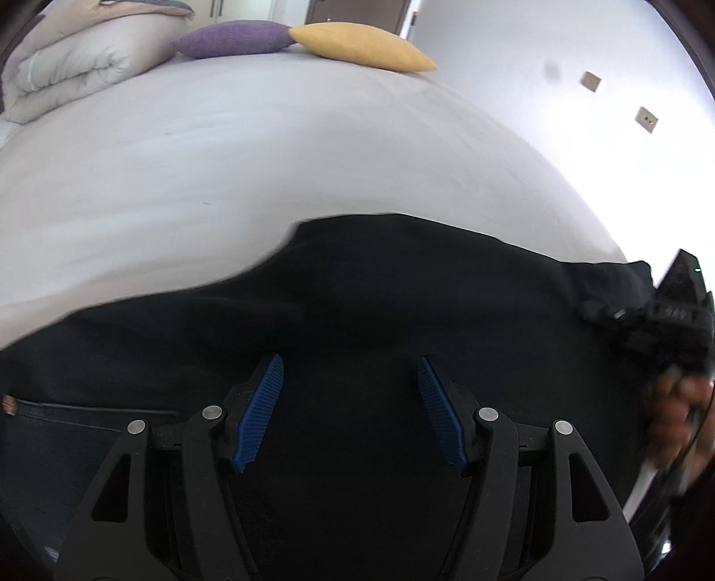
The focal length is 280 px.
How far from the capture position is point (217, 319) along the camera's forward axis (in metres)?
0.118

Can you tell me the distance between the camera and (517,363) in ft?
0.484

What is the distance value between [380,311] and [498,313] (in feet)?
0.269

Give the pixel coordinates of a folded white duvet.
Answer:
[80, 72]

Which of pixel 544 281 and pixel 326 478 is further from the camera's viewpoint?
pixel 544 281

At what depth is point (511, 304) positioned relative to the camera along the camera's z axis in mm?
167

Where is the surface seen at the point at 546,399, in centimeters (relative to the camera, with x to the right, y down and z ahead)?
(12.6, 7.2, 13.8)

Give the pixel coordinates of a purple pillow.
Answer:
(233, 38)

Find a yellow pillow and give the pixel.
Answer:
(362, 45)

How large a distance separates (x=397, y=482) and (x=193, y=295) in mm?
132

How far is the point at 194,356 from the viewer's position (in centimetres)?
10.9

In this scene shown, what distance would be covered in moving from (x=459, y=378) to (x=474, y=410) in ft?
0.206

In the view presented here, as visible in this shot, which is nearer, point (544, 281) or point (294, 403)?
point (294, 403)

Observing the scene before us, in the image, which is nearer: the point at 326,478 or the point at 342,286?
the point at 326,478

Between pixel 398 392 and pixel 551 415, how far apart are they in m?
0.114

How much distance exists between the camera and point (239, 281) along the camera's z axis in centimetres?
13.7

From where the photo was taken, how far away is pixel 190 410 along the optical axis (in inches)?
3.75

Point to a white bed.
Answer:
[267,148]

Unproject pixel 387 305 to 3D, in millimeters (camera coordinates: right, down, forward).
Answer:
(17, 8, 143)

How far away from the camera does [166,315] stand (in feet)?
0.370

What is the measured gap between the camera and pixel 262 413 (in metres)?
0.087
